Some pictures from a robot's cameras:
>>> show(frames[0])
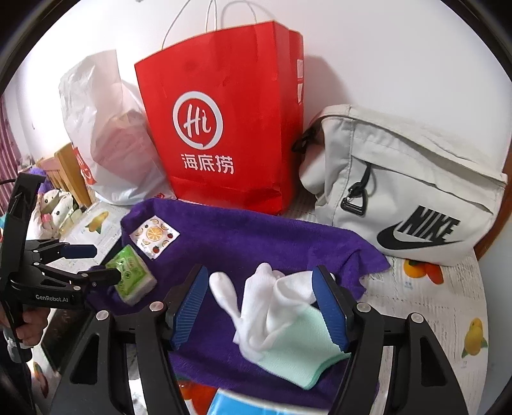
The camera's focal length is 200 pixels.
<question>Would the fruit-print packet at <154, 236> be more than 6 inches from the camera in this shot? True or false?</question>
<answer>true</answer>
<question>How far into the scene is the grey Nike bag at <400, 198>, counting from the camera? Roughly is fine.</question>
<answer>7 inches</answer>
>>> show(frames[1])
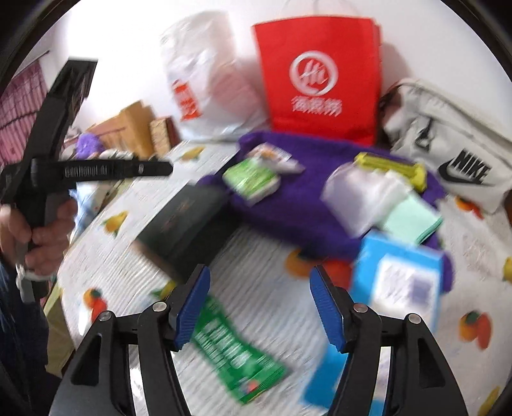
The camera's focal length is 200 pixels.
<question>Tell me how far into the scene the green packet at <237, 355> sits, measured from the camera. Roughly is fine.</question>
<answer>6 inches</answer>
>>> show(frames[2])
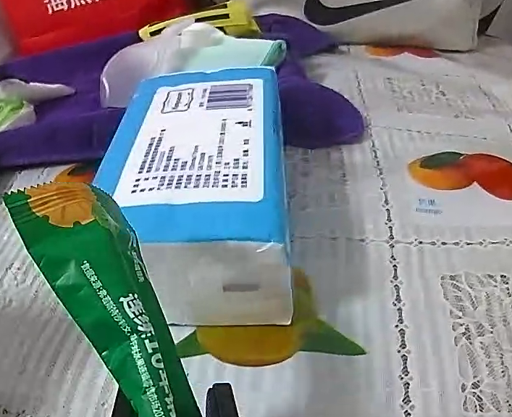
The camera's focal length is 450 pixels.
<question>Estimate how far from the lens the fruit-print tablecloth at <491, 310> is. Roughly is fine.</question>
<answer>7 inches</answer>
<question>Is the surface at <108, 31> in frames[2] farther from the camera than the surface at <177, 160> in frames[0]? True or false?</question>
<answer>true</answer>
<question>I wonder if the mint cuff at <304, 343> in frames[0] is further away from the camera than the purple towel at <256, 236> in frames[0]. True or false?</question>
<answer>false</answer>
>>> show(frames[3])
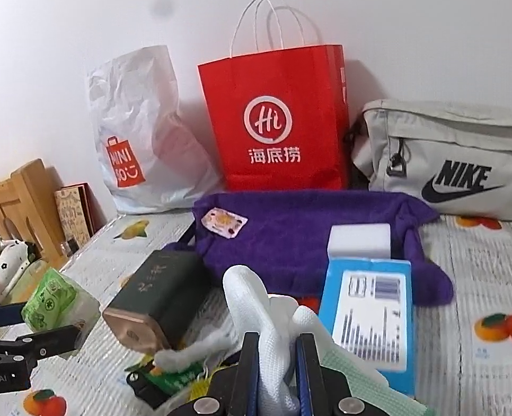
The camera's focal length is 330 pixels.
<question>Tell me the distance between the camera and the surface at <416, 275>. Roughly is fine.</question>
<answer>13 inches</answer>
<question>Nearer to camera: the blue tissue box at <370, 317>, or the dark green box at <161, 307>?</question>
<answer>the blue tissue box</answer>
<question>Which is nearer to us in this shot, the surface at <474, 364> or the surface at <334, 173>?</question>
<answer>the surface at <474, 364></answer>
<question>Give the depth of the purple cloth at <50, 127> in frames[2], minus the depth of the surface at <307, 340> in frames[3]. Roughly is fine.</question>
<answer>8 inches</answer>
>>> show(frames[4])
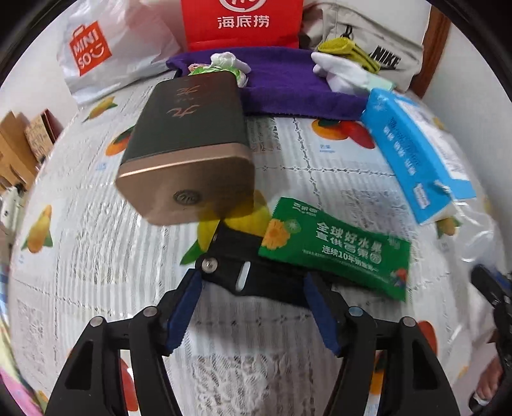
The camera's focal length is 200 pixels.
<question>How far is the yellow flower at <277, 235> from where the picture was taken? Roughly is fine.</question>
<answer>5 inches</answer>
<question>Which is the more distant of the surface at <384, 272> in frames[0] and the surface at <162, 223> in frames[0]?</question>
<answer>the surface at <162, 223> in frames[0]</answer>
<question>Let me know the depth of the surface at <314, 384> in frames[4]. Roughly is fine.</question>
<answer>4 inches</answer>
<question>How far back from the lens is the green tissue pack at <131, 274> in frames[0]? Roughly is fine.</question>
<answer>8 inches</answer>
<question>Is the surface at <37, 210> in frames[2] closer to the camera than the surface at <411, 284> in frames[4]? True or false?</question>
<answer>true</answer>
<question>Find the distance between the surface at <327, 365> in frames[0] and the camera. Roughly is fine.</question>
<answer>5 inches</answer>
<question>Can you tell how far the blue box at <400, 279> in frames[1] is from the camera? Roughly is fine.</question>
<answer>5 inches</answer>
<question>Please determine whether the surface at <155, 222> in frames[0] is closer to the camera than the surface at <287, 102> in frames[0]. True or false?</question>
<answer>false</answer>
